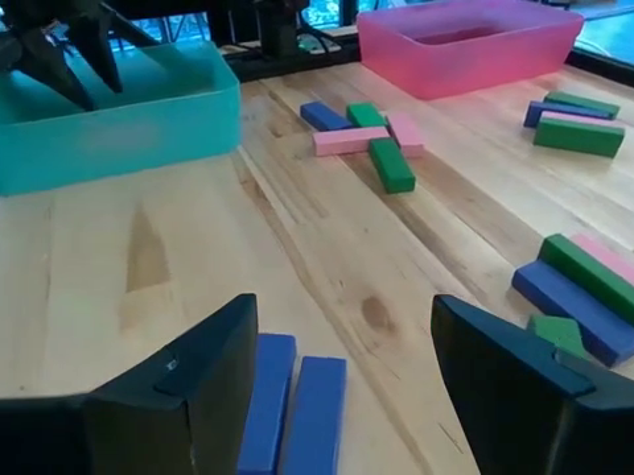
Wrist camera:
Find the gripper-frame vertical offset from the pointing axis to the purple block at (613,341).
1. down: 8.0 centimetres
2. up: 8.0 centimetres
1. down: 8.0 centimetres
How much further along its pointing direction must the tool tip go to reach the level of the pink block at (346,140)?
1. 142.8 centimetres
2. 33.8 centimetres
3. 69.5 centimetres
2. 33.8 centimetres
how far do I still have to push forward to be even with the green block at (563,255)
1. 9.5 centimetres
2. 5.7 centimetres
3. 16.0 centimetres
4. 3.4 centimetres
3. 16.0 centimetres
By how much should the gripper move forward to bring its tips level with the purple block at (613,341)?
1. 15.1 centimetres
2. 10.5 centimetres
3. 31.5 centimetres
4. 21.8 centimetres
2. 10.5 centimetres
Give me the side offset to the green block at (563,255), measured from the fingertips.
1. left: 15.0 centimetres
2. right: 15.0 centimetres
2. right: 15.0 centimetres
